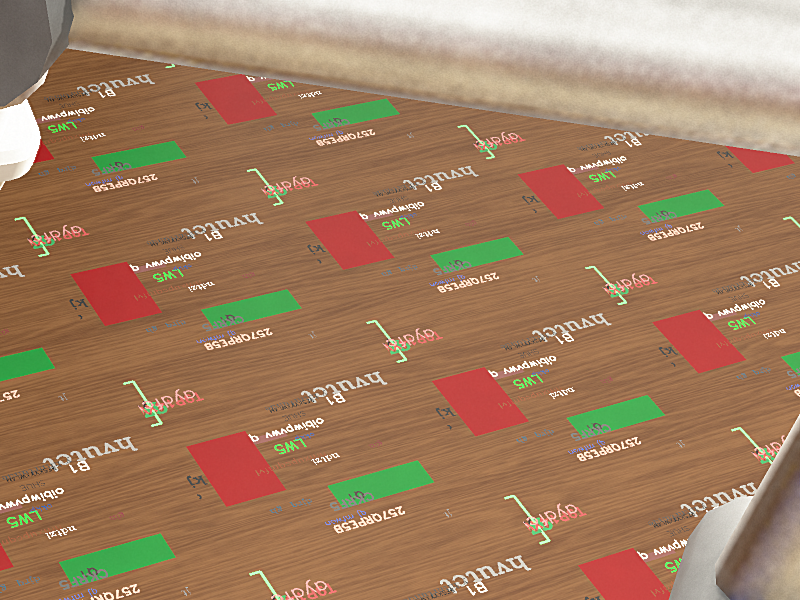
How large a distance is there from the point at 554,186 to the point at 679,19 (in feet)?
6.176

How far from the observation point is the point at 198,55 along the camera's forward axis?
1.011 meters

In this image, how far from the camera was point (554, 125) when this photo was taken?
2.949 m

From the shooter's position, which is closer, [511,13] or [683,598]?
[511,13]

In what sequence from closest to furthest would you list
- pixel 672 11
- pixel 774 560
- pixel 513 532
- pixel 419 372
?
pixel 672 11 → pixel 774 560 → pixel 513 532 → pixel 419 372

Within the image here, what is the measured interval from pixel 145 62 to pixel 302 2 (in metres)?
1.962

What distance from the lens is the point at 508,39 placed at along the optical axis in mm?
976

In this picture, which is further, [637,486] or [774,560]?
[637,486]

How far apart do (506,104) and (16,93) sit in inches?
8.29

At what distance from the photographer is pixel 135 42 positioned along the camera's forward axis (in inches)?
39.87

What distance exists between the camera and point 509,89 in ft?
3.248

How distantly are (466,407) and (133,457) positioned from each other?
1.210 feet

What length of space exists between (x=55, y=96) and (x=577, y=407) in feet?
2.515

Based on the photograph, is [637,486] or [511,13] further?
[637,486]

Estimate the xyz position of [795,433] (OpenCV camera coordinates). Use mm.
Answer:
(189, 64, 1122)

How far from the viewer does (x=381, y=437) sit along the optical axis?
2452 mm

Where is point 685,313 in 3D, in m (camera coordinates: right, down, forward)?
(0.327, 0.015, 2.693)

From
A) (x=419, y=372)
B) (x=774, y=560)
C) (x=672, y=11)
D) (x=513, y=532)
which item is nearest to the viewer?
(x=672, y=11)

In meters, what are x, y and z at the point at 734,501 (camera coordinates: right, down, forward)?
(0.176, 0.106, 1.236)

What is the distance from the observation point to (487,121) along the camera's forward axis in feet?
9.624

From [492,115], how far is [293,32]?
1965 millimetres

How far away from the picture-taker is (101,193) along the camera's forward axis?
2701 millimetres

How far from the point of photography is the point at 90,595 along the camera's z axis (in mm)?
2220
